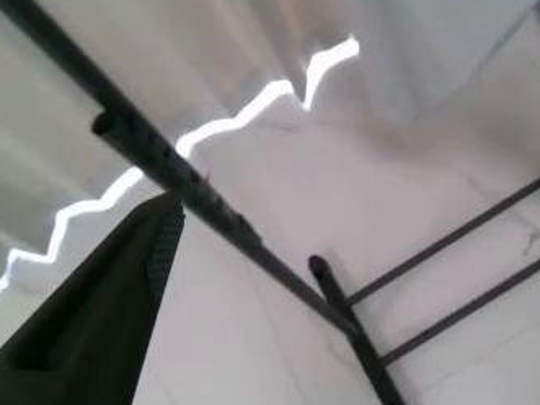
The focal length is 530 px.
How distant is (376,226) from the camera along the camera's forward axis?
3.755 feet

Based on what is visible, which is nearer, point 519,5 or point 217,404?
point 519,5

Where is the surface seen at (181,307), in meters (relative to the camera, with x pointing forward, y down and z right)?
(1.241, 0.242, -0.195)

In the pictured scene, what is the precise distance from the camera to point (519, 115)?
1128 mm

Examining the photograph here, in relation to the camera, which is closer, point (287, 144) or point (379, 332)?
point (379, 332)

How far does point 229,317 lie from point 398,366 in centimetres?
39.1

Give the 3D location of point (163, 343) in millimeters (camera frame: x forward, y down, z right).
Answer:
(1211, 315, -230)

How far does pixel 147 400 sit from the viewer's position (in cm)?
115.4

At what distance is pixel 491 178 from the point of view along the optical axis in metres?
1.085

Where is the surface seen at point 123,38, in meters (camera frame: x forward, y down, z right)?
(1.162, -0.338, -0.298)

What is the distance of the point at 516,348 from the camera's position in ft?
2.991

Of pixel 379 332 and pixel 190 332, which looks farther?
pixel 190 332

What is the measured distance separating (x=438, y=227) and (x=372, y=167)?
22.2 cm

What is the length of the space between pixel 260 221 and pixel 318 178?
0.560 ft

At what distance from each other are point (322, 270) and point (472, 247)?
312mm

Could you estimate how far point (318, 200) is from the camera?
1.237 metres

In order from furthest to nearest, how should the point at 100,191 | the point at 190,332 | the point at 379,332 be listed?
the point at 100,191
the point at 190,332
the point at 379,332

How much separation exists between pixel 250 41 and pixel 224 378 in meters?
0.757

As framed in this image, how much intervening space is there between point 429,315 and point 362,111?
54.1 cm

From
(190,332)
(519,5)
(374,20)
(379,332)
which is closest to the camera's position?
(519,5)

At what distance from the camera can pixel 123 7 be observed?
43.77 inches

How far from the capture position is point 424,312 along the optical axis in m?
1.011

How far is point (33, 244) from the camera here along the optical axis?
1452mm
